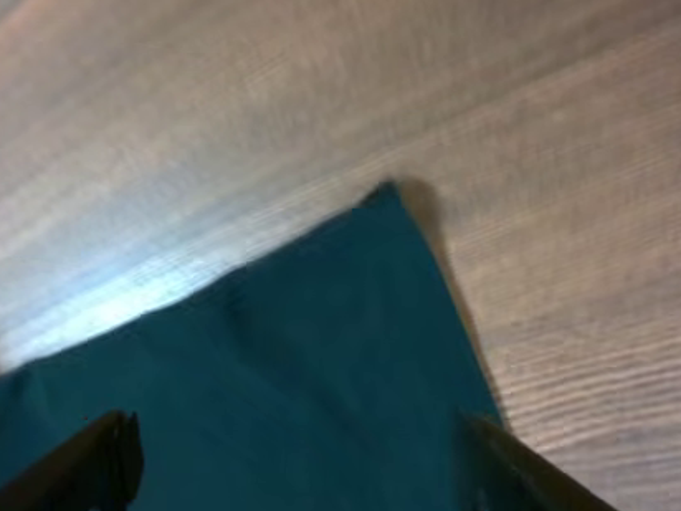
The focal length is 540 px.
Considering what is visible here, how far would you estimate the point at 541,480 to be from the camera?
0.070m

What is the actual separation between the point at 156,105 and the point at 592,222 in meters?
0.244

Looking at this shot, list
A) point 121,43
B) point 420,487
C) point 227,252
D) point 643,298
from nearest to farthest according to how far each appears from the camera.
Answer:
point 643,298 → point 420,487 → point 227,252 → point 121,43

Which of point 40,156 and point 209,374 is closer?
point 209,374

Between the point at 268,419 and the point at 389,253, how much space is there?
4.14 inches

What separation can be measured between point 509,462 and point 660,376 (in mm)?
164

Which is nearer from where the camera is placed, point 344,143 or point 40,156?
point 344,143

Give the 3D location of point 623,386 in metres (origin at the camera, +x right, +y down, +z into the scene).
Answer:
(0.107, 0.049, 0.213)

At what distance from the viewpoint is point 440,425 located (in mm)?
239

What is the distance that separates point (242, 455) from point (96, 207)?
17.9 centimetres

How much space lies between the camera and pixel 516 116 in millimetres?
233

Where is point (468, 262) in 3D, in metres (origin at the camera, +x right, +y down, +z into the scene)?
(0.055, 0.003, 0.238)

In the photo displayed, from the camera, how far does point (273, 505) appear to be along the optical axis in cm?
27.0

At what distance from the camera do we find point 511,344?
0.230 meters

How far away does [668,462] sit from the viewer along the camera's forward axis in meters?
0.206

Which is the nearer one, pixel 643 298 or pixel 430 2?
pixel 643 298

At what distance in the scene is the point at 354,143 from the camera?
26.2cm

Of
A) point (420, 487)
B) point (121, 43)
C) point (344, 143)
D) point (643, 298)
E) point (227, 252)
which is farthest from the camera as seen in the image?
point (121, 43)

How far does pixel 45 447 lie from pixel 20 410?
1.32 inches

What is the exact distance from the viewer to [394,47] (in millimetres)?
256

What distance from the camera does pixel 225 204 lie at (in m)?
0.291

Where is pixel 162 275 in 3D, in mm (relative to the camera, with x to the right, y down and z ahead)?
(-104, 12, 307)

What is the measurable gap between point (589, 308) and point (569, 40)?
11.0cm
